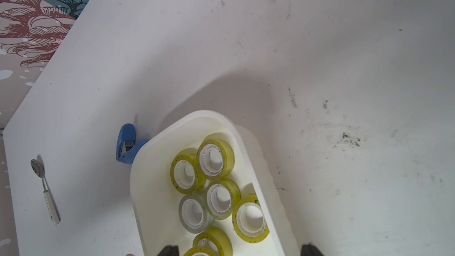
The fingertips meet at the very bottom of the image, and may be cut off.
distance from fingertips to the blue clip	30cm
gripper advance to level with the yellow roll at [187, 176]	16cm
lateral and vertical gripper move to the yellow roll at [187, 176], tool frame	left: 7cm, down: 8cm
